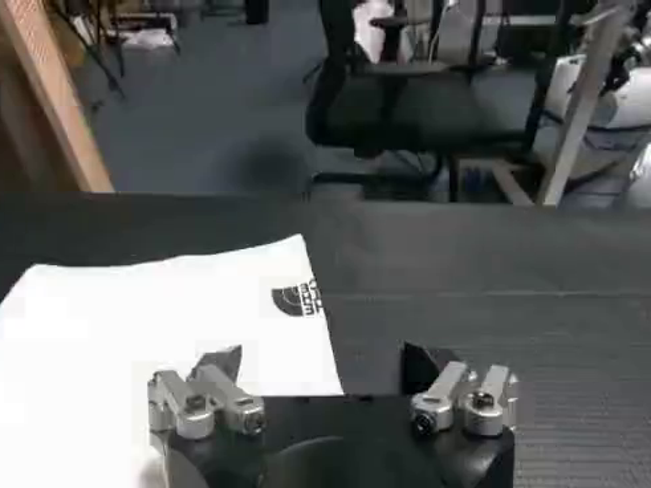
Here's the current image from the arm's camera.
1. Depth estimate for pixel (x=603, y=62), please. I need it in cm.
Roughly 123.1 cm
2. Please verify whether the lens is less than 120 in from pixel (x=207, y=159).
Yes
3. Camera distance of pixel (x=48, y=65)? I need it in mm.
Roughly 871 mm
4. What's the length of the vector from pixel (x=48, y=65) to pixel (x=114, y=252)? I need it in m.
Roughly 0.818 m
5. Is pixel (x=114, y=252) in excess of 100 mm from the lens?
Yes
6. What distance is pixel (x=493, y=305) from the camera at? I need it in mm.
Roughly 249 mm
